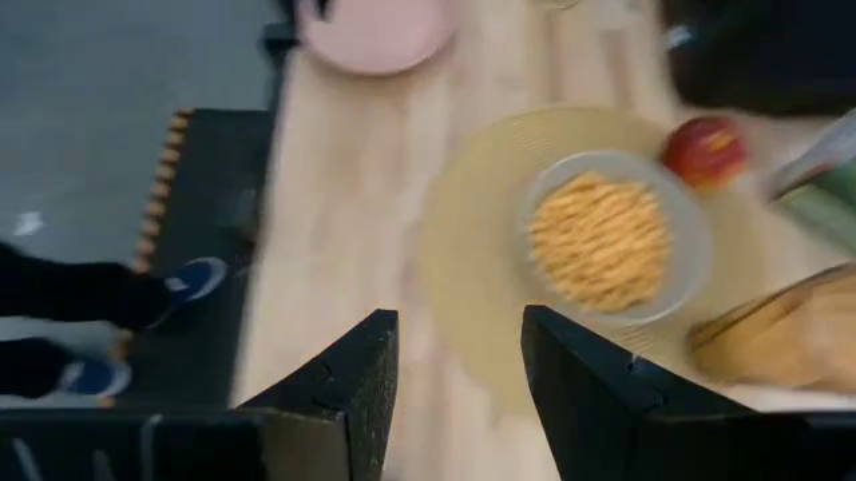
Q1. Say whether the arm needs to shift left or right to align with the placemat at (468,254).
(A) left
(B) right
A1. B

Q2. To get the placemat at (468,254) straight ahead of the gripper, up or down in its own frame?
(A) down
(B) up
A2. A

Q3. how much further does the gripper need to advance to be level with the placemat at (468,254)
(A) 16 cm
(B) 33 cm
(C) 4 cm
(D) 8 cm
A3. B

